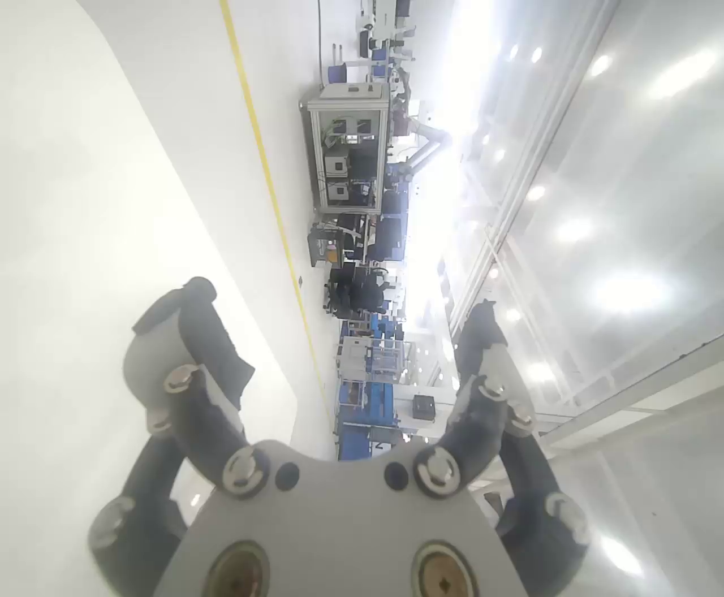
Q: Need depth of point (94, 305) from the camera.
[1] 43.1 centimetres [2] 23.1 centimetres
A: [2]
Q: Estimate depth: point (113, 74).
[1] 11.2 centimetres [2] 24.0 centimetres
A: [2]
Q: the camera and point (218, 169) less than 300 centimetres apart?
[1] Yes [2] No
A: [1]
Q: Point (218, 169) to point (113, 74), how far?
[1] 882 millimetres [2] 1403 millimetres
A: [2]
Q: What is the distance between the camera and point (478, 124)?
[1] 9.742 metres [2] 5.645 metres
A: [2]
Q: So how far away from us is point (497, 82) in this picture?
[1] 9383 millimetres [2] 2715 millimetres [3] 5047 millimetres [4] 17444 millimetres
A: [3]
